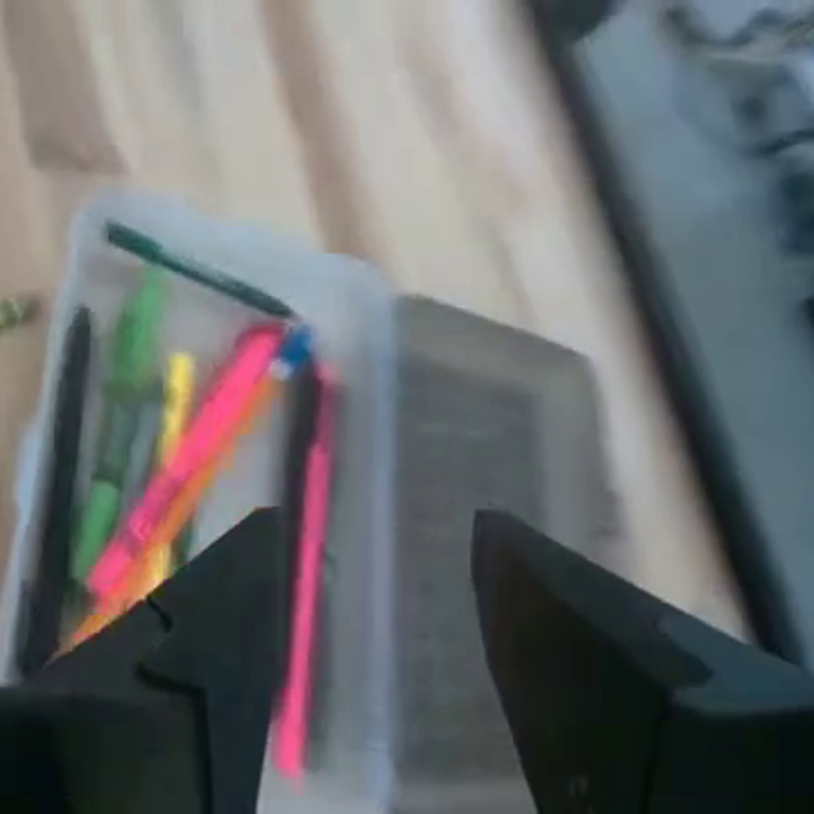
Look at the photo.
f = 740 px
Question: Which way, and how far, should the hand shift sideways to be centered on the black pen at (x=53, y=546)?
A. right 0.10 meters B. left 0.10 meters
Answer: B

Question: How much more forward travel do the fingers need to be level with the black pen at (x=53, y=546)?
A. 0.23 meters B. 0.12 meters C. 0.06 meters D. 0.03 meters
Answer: B

